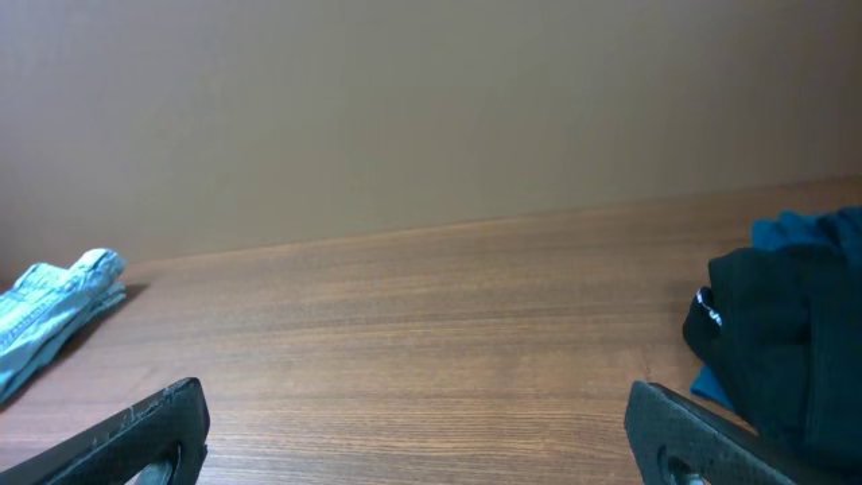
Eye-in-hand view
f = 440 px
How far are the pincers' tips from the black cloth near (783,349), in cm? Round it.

The gap is 30 cm.

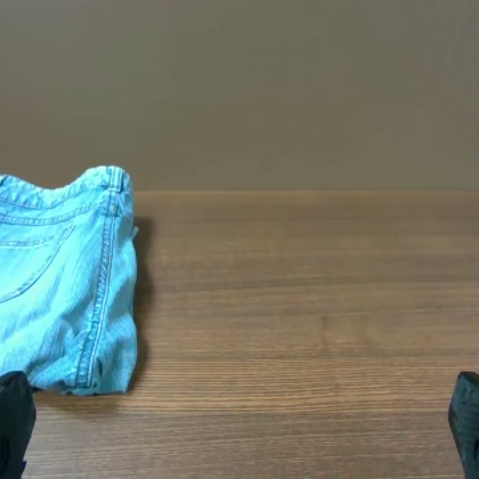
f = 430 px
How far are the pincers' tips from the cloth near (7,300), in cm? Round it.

The gap is 31 cm.

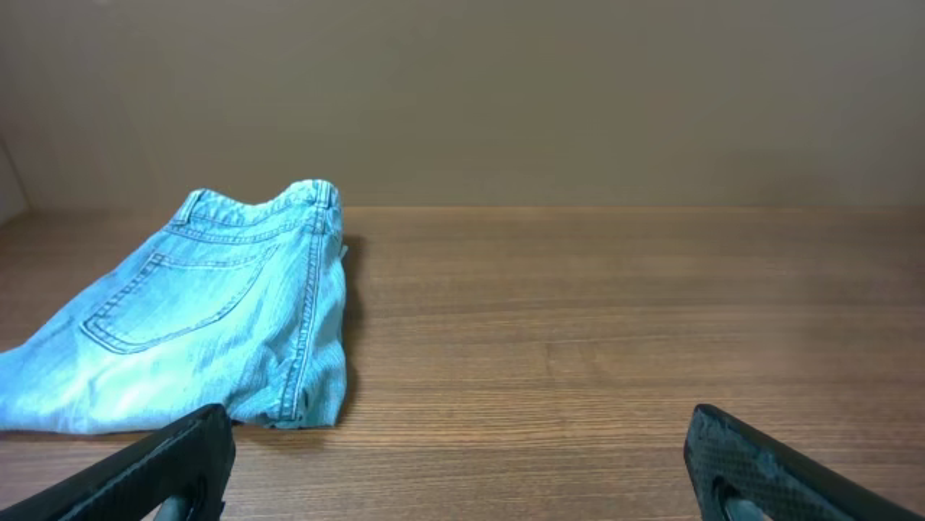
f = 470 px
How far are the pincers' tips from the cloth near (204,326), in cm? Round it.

The gap is 31 cm.

